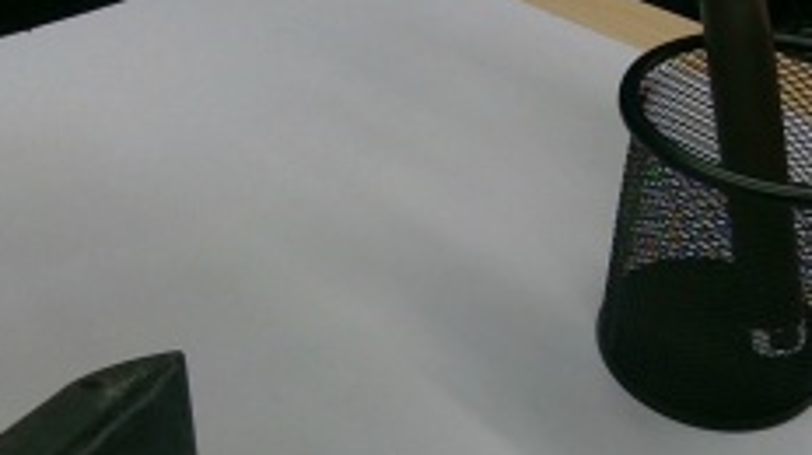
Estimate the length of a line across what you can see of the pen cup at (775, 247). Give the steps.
Physical size: about 12.4 cm
Endpoints: (758, 429), (795, 39)
Size in pixels = sqrt((795 - 758)^2 + (429 - 39)^2) = 392 px
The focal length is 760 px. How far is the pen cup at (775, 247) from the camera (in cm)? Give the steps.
Depth = focal length * physical size / size in pixels = 760 * 12.4 / 392 = 24.0 cm
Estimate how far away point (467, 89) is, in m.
0.406
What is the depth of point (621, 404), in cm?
26.0
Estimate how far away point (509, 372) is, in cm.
26.9
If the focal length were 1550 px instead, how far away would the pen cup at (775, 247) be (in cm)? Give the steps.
Depth = focal length * physical size / size in pixels = 1550 * 12.4 / 392 = 49.0 cm
